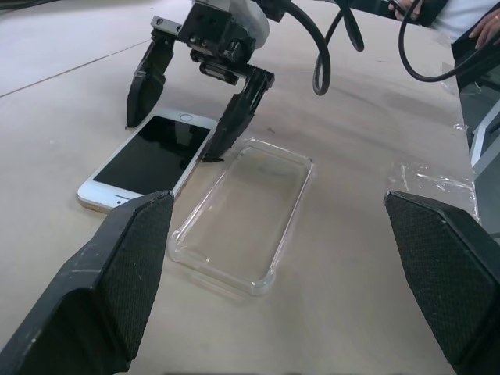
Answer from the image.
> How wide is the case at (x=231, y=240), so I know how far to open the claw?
Something like 54 mm.
